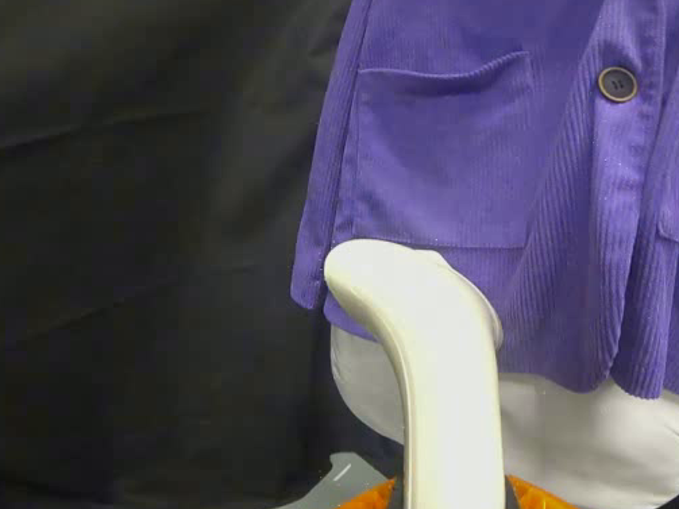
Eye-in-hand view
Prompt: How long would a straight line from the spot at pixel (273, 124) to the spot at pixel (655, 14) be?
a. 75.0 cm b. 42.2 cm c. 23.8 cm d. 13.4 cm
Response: a

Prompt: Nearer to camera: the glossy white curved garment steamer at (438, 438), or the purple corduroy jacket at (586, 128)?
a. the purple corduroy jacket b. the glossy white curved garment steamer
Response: b

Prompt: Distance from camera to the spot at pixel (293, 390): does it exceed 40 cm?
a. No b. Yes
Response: b

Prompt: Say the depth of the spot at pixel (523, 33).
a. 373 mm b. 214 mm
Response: b

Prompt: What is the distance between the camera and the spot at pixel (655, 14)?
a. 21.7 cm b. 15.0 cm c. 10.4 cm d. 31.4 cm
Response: b

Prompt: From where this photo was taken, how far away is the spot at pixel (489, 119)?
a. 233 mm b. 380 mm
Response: a

